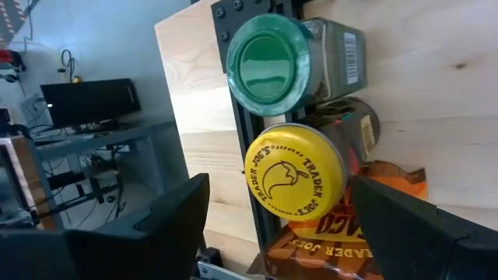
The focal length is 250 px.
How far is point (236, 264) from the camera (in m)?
0.338
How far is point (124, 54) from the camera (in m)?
1.841
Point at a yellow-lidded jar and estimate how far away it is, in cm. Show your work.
Position in the image: (294, 173)
Edge pixels: (258, 135), (331, 208)
Apparent size = √((331 − 258)² + (208 − 135)²) = 103 px
Real size ≈ 4.6 cm
Distance from the camera = focal length × real size ÷ apparent size = 250 × 4.6 ÷ 103 = 11.2 cm
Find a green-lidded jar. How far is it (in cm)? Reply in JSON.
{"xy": [268, 66], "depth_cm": 10.9}
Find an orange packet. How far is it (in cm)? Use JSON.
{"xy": [354, 232], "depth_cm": 13.5}
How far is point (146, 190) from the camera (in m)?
1.764
